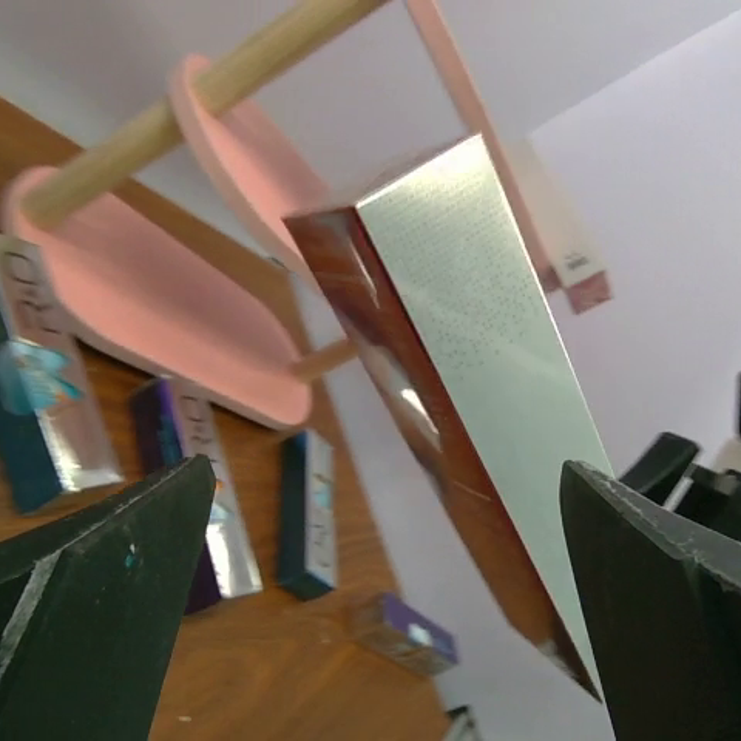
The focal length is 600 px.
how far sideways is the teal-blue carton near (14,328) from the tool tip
left 247mm
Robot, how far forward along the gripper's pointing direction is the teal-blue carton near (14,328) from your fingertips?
196mm
